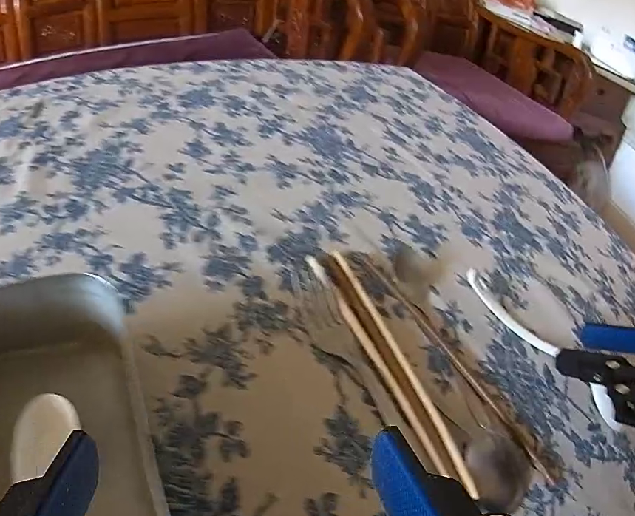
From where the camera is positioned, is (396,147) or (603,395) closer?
(603,395)

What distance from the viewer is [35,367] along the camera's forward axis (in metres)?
0.21

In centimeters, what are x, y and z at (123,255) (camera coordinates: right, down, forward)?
(-13.3, -0.4, 29.5)

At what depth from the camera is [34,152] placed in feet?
1.25

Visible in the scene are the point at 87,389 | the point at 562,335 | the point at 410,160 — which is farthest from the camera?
the point at 410,160

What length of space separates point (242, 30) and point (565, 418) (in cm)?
125.4

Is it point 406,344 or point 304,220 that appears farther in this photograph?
point 304,220

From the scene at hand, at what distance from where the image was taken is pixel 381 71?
29.29 inches

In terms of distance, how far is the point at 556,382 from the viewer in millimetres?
285

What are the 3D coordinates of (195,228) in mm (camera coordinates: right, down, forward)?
(-90, -23, 329)

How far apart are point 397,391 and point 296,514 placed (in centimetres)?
9.2

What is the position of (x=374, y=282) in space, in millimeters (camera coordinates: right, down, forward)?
(41, 17, 321)

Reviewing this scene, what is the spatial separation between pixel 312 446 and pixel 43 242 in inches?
9.44

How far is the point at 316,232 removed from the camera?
0.35m

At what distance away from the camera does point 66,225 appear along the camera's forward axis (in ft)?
1.01

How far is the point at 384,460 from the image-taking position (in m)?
0.11

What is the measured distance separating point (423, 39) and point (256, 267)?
2.472ft

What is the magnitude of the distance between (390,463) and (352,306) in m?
0.19

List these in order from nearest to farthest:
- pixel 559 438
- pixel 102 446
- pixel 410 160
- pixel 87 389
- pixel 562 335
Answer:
pixel 102 446
pixel 87 389
pixel 559 438
pixel 562 335
pixel 410 160

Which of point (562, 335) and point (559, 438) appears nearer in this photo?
point (559, 438)

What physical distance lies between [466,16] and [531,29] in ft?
0.84

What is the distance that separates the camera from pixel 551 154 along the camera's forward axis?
1.16 m

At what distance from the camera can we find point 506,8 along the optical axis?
150.6 cm
